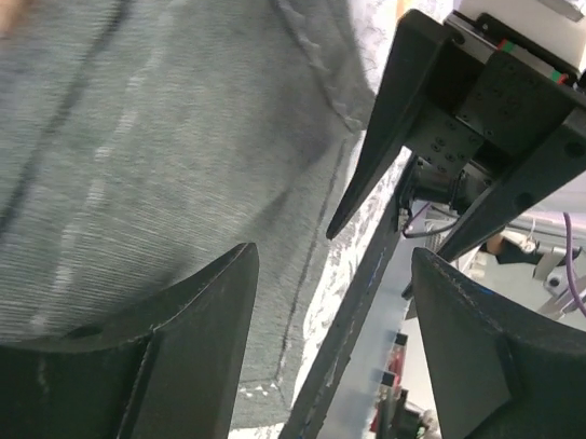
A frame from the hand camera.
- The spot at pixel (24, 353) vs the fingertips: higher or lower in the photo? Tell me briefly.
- In the photo, the spot at pixel (24, 353) appears lower than the fingertips.
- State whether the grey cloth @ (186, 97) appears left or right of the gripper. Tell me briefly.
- Left, judging by the image.
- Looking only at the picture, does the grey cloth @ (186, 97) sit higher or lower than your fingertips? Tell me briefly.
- The grey cloth @ (186, 97) is higher in the picture.
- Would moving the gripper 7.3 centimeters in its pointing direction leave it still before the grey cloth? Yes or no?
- no
